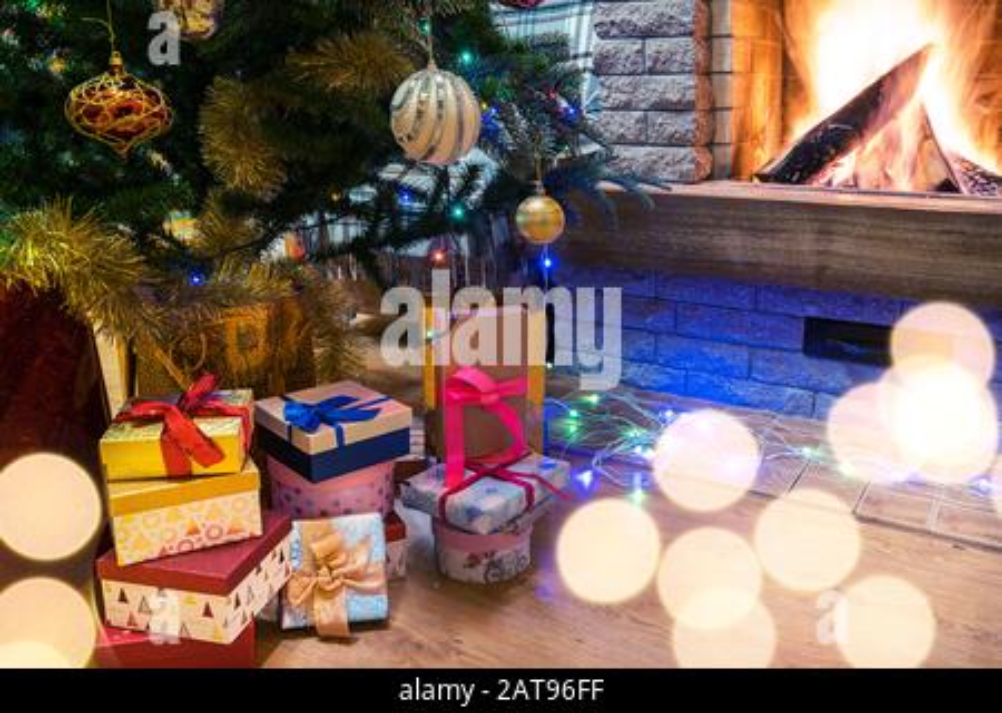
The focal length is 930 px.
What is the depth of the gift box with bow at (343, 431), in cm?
136.8
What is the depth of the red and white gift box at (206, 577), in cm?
117.0
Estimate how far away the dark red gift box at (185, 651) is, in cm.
118.1
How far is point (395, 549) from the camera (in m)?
1.407
